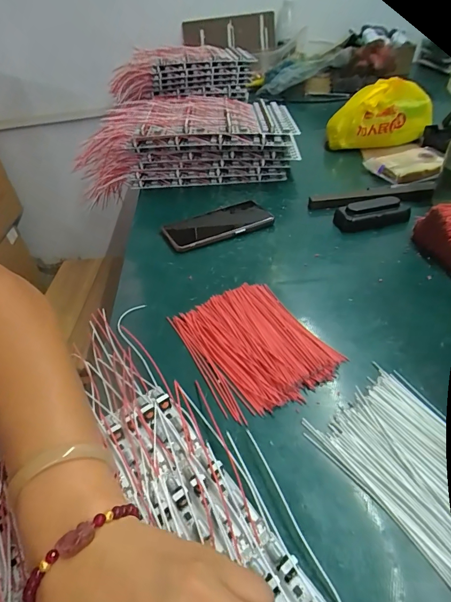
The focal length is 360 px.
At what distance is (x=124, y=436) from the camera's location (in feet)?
0.974

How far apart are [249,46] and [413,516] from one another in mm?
1493

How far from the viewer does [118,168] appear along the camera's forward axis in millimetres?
709

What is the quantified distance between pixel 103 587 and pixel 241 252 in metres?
0.415

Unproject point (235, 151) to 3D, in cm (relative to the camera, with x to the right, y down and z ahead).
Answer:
(1.9, -26.8, 64.8)

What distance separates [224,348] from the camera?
0.365 m

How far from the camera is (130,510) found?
205mm

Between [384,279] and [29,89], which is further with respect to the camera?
[29,89]

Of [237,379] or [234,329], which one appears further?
[234,329]

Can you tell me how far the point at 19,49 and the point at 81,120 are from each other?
242mm

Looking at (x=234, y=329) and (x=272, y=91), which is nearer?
(x=234, y=329)

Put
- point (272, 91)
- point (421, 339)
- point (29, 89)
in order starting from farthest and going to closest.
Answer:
point (29, 89), point (272, 91), point (421, 339)

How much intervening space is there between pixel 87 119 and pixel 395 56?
0.950 meters

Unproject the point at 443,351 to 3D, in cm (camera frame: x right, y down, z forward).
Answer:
(21.6, 5.0, 35.8)

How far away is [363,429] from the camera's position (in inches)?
11.55

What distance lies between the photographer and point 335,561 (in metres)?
0.234

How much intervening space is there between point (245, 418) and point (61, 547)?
0.555 ft

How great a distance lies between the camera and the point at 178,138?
639mm

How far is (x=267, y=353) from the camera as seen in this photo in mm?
350

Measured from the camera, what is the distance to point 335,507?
0.840 ft

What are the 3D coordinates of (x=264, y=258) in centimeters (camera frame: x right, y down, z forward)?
(5.4, -5.9, 50.0)

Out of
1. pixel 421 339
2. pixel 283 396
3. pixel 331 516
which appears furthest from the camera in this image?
pixel 421 339

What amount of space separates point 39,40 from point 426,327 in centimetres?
128.8
